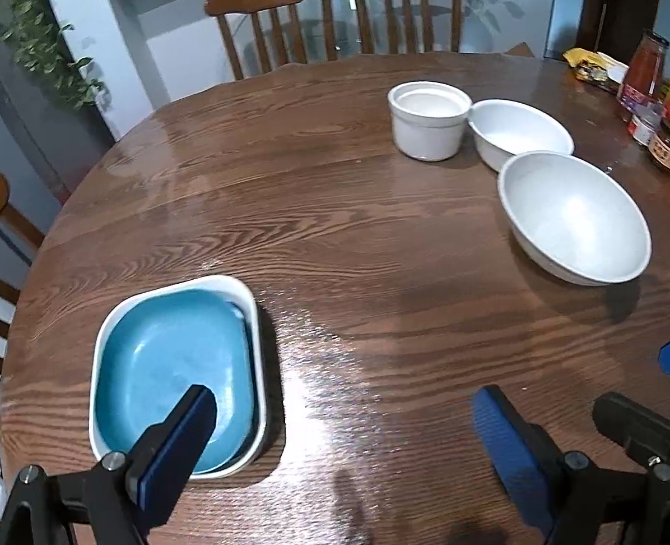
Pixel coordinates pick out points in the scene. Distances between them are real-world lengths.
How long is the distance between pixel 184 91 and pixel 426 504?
154.8cm

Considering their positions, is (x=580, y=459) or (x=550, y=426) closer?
(x=580, y=459)

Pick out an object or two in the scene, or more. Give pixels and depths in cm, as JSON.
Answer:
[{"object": "blue plate", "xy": [174, 360], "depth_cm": 22.6}, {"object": "round wooden bench", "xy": [348, 243], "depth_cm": 28.4}, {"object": "white square dish", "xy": [248, 301], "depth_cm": 23.0}]

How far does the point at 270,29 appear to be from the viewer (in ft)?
3.11

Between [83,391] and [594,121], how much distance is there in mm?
719

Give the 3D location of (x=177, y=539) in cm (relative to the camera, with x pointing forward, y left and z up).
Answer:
(16.0, 10.9, -17.5)

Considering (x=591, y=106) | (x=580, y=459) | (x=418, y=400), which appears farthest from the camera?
(x=591, y=106)

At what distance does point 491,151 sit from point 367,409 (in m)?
0.25

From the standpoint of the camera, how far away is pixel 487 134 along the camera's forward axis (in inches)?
13.12

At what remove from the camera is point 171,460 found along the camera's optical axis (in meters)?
0.07

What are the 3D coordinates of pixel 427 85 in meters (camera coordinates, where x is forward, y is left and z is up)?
(0.325, -0.098, 0.205)

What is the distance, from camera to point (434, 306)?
240 mm

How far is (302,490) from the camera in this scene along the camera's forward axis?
0.18 m

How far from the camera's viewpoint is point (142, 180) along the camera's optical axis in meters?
0.40

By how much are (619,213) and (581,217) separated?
0.04 meters

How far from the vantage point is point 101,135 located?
3.612 feet

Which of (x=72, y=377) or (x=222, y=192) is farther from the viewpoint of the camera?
(x=222, y=192)

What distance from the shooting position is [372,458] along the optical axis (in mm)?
185
